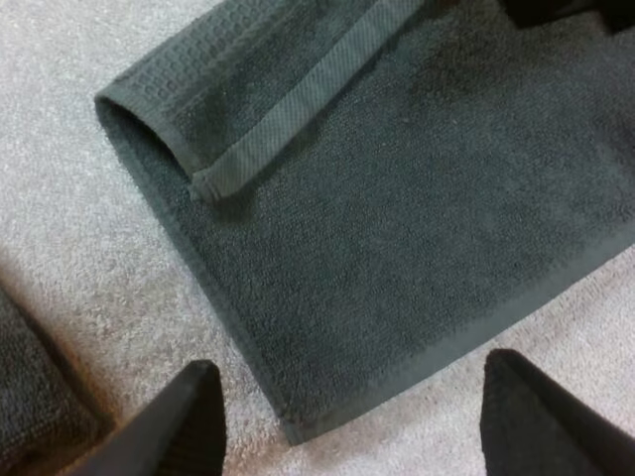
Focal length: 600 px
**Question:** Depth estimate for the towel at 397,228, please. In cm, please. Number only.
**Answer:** 29.6

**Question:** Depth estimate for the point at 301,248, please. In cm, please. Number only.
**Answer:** 29.1

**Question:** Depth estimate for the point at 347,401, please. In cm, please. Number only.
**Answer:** 28.1

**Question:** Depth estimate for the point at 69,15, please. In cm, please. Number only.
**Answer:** 30.2

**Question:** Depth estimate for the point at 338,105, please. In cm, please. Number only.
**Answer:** 30.4

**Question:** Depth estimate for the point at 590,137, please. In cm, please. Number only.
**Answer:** 31.1

